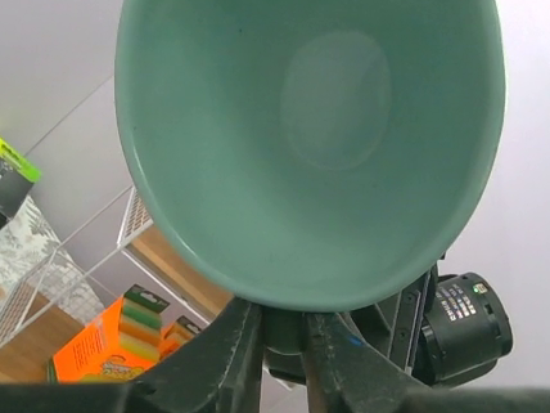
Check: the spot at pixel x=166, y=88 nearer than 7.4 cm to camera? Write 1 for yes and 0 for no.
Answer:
0
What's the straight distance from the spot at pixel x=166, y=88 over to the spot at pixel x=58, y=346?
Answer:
approx 66.0 cm
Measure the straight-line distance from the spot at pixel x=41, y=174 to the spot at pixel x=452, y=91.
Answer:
I get 94.1 cm.
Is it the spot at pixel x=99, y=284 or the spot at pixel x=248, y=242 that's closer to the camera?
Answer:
Closer: the spot at pixel x=248, y=242
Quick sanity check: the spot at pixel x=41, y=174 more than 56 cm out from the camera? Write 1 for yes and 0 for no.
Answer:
1
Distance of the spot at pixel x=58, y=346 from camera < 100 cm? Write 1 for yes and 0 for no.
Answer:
1
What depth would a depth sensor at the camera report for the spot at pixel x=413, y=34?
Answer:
The depth is 13.1 cm.
